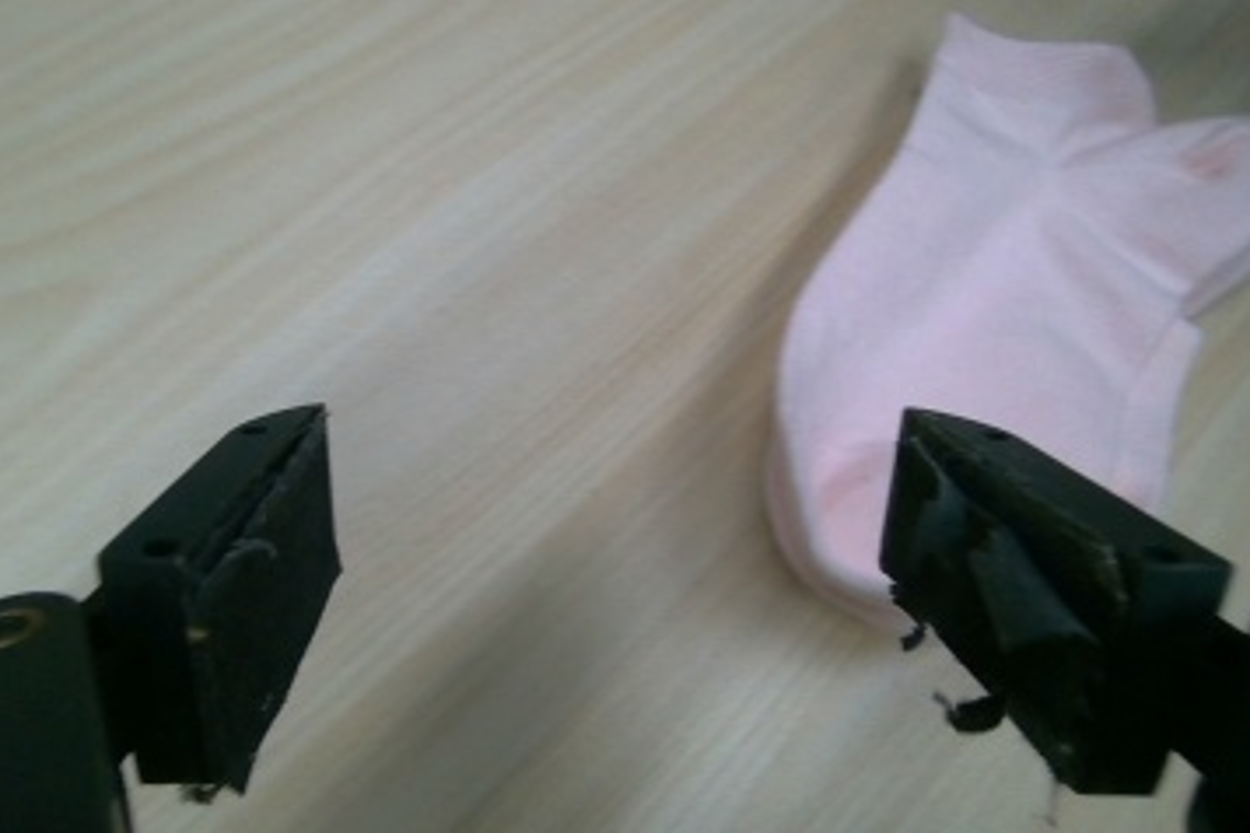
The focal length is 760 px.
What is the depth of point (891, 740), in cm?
14.7
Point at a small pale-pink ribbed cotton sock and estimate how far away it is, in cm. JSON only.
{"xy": [1059, 222], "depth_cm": 19.1}
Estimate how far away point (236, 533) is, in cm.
7.3
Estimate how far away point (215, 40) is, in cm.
18.9
